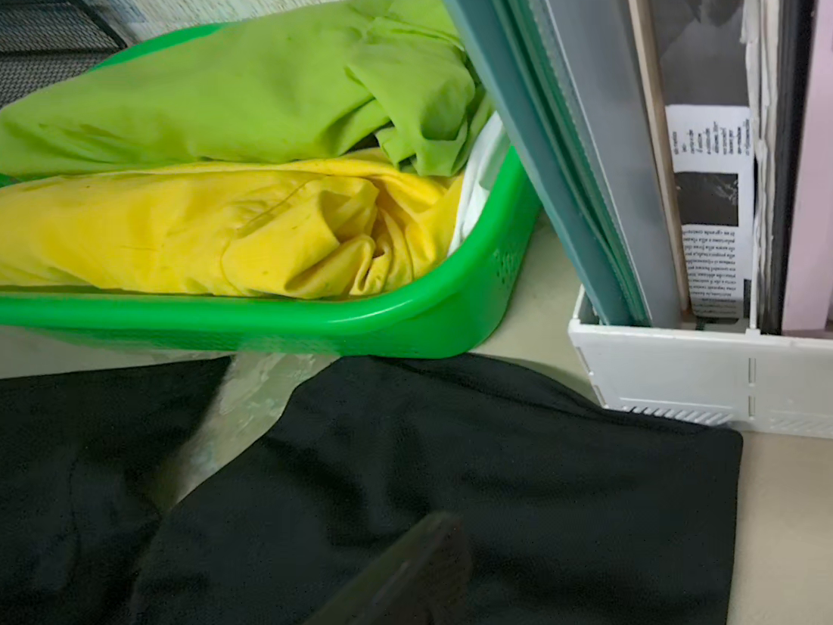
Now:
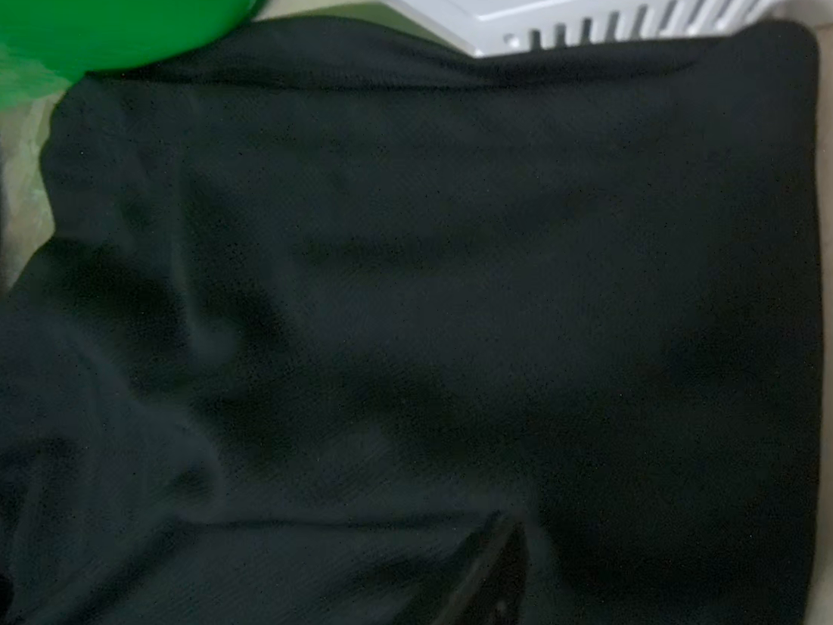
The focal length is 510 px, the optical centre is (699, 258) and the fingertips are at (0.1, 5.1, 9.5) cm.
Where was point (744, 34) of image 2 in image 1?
[716, 428]
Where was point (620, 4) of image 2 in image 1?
[672, 407]
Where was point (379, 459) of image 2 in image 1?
[499, 601]
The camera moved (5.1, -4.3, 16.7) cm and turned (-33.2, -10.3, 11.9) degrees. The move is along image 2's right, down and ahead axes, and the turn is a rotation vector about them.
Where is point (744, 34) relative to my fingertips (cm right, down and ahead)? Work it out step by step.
In image 1: (716, 428)
Lens distortion: small, but non-square pixels can throw off triangulation
Depth ≈ 10.5 cm
Right of the camera ≈ 0.9 cm
Down from the camera ≈ -4.3 cm
From the fingertips = (right, down, depth) - fingertips = (0.9, -4.3, 10.5) - (0.1, 5.1, 9.5) = (0.8, -9.4, 1.0) cm
Between the fingers? no
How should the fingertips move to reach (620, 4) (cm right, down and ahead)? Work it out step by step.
In image 1: (672, 407)
Lens distortion: small
With the camera's turn undone = (672, 407) rotated by (33.2, 10.3, -11.9) degrees = (766, 97)
Shift in x = 766 - 620 = 146 px
Pixels from centre = 766 - 699 = 67 px
Depth = (focal length × move right - pixels from centre × move ahead) / shift = (510 × 5.1 - 67 × 16.7) / 146 = (2601 - 1118.9) / 146 = 1482.1 / 146 = 10.2 cm
Right of the camera ≈ -1.6 cm
Down from the camera ≈ -4.7 cm
From the fingertips = (right, down, depth) - fingertips = (-1.6, -4.7, 10.2) - (0.1, 5.1, 9.5) = (-1.7, -9.8, 0.7) cm
Between the fingers? no
